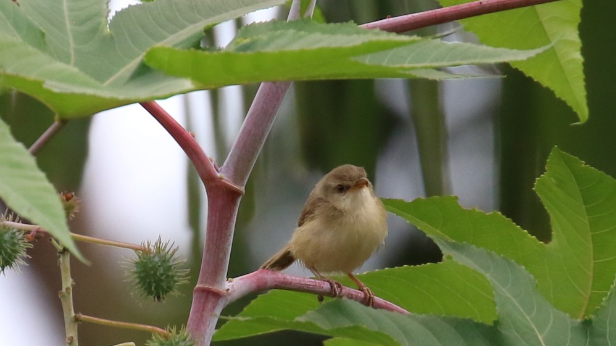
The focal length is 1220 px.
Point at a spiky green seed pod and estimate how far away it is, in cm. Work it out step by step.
Position in the image: (158, 269)
Edges: (154, 299), (160, 237)
Apparent size = sqrt((160 - 154)^2 + (299 - 237)^2) = 62 px
Actual size ≈ 3.2 cm
Distance from the camera = focal length * actual size / apparent size = 1220 * 3.2 / 62 = 63.0 cm
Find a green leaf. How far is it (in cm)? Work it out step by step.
Position in the image: (323, 56)
Edges: (145, 59), (542, 50)
Apparent size = sqrt((542 - 145)^2 + (59 - 50)^2) = 397 px
Actual size ≈ 16.2 cm
Distance from the camera = focal length * actual size / apparent size = 1220 * 16.2 / 397 = 49.8 cm
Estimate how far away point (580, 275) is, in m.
0.711
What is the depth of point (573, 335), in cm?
63.9
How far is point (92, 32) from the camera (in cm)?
56.8
